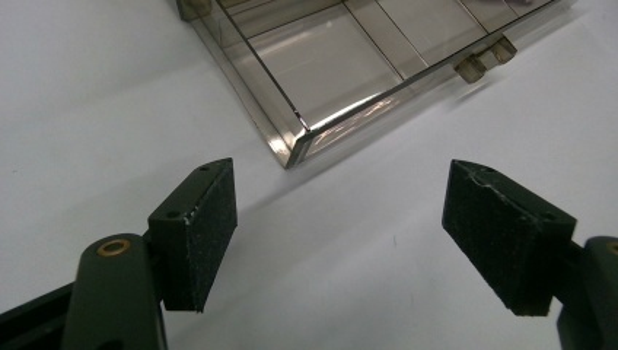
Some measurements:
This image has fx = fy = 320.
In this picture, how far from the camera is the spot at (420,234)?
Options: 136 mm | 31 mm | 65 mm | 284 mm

136 mm

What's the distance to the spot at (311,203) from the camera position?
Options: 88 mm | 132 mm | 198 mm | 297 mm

132 mm

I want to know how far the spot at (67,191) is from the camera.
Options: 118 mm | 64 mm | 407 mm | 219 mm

118 mm

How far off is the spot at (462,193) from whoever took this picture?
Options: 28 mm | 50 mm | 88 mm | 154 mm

88 mm

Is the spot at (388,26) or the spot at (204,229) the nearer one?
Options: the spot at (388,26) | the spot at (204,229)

the spot at (204,229)

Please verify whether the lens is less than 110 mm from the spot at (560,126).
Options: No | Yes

No

